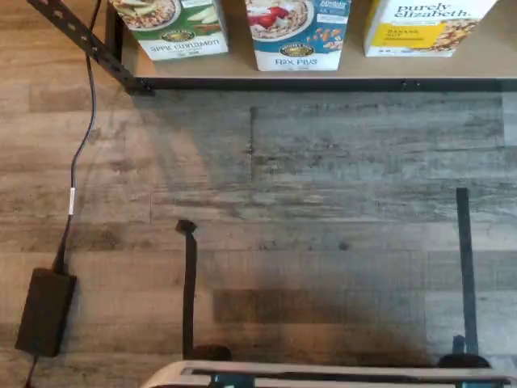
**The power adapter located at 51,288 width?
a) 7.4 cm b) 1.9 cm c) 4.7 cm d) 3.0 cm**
a) 7.4 cm

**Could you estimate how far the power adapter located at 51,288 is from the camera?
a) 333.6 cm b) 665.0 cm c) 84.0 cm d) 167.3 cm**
c) 84.0 cm

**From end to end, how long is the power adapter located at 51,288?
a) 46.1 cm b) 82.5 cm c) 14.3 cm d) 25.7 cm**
c) 14.3 cm

